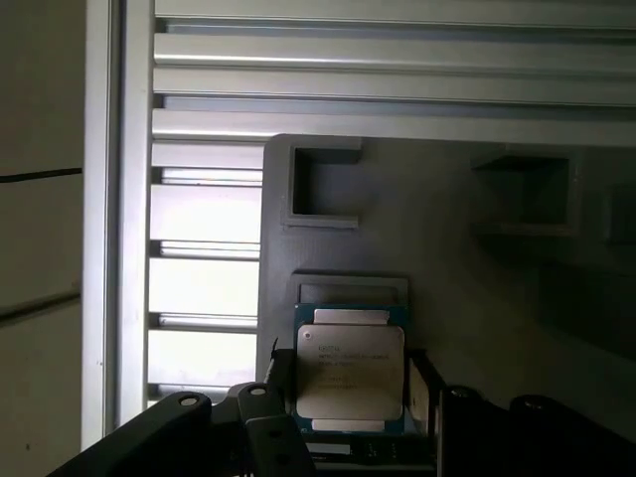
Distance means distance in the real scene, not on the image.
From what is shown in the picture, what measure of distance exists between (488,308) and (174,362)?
17.1 cm

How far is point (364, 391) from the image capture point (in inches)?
6.10

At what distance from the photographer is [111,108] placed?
8.25 inches

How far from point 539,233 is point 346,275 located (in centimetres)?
9.0

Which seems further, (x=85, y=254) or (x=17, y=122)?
(x=17, y=122)

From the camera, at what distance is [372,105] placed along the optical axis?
0.680 ft

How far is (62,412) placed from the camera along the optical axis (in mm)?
1077

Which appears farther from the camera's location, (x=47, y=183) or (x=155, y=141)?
(x=47, y=183)

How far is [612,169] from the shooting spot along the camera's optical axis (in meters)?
0.20

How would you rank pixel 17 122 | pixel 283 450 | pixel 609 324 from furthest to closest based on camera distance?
pixel 17 122 > pixel 609 324 > pixel 283 450

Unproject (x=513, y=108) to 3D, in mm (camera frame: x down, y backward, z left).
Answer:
(-71, -206, -103)

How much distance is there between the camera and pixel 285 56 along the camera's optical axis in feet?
0.68

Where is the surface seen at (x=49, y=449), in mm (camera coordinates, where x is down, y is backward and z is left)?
(578, -1088, 755)

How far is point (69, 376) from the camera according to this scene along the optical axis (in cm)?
106.7

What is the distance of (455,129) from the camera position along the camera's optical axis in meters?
0.20

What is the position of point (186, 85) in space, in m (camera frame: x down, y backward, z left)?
(-0.084, -0.208, 0.071)

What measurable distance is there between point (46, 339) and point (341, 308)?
46.99 inches

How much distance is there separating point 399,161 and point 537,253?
85mm

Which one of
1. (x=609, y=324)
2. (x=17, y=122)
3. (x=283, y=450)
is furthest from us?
(x=17, y=122)

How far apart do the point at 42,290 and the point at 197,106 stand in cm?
109.8

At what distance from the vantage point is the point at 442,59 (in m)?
0.20

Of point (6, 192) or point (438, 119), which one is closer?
point (438, 119)

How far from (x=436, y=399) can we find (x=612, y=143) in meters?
0.18
